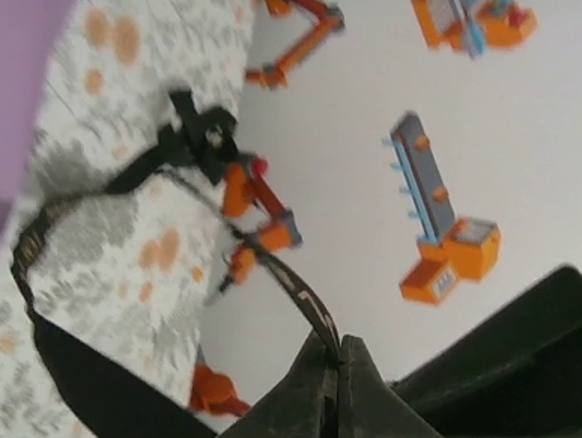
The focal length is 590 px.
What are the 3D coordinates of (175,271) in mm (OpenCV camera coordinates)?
(-127, 59, 661)

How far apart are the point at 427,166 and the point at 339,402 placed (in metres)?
0.702

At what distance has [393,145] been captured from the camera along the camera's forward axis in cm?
78.1

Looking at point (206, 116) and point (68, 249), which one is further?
point (206, 116)

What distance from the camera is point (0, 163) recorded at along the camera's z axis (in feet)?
1.069

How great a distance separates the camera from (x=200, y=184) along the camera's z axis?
68.5 cm

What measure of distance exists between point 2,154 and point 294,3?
591 millimetres

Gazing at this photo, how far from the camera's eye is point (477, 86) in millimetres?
760

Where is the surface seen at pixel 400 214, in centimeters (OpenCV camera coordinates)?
(14.5, -0.5, 77.2)

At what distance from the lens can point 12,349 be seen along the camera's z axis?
43.0cm

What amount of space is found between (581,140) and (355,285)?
1.114ft

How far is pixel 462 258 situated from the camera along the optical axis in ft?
2.451

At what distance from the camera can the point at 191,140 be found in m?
0.618

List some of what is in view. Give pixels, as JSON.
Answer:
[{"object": "ribbon", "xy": [83, 372]}]

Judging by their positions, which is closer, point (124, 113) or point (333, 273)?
point (124, 113)

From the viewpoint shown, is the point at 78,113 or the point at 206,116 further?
the point at 206,116

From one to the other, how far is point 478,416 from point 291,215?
0.641 m

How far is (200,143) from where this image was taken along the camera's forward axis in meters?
0.636
